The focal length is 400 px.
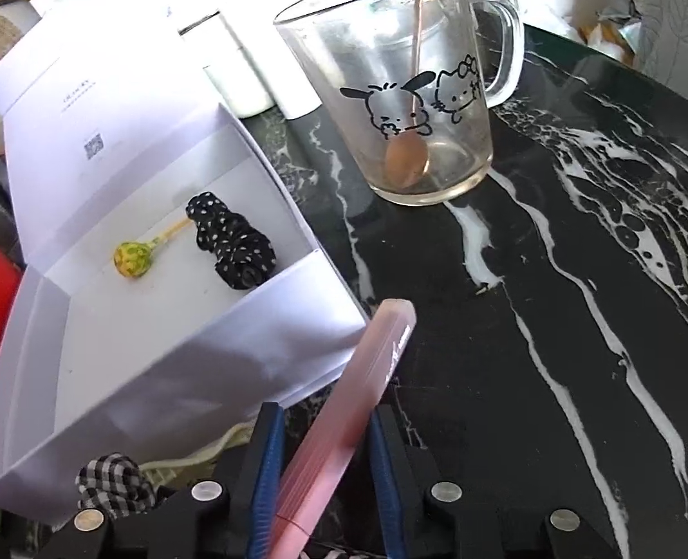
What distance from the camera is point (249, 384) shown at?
139mm

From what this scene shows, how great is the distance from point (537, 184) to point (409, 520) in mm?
169

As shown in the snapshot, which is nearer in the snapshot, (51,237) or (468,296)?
(468,296)

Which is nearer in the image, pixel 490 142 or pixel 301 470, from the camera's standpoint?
pixel 301 470

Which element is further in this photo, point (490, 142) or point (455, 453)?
point (490, 142)

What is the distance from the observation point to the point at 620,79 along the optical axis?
21.2 centimetres

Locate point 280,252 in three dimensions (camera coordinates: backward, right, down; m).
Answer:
(-0.214, -0.034, -0.015)

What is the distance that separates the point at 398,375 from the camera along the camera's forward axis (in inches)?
5.78

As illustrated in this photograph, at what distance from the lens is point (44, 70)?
30.6cm

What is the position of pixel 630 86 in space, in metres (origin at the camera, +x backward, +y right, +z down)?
(-0.203, 0.203, -0.141)

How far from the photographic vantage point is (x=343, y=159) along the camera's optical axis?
258 millimetres

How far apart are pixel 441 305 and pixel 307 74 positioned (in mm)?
114

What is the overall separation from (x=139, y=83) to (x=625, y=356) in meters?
0.377

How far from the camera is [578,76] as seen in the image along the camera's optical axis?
0.229m

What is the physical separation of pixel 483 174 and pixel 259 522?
183mm

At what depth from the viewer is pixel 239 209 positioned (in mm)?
261

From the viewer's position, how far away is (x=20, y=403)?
0.612ft

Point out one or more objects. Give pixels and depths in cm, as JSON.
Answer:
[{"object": "spoon", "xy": [406, 161], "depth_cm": 17.5}, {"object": "long pink case", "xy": [336, 451], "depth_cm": 10.7}, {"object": "black marble table", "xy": [625, 321], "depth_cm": 12.1}]
